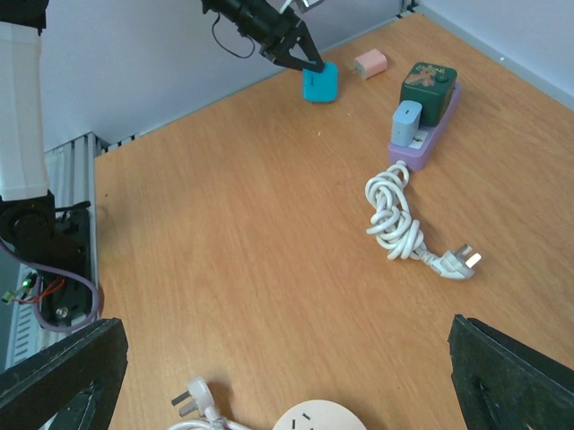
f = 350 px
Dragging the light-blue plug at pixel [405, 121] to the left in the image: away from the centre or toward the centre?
Toward the centre.
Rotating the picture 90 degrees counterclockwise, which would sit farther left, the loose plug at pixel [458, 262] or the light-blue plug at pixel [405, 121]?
The light-blue plug.
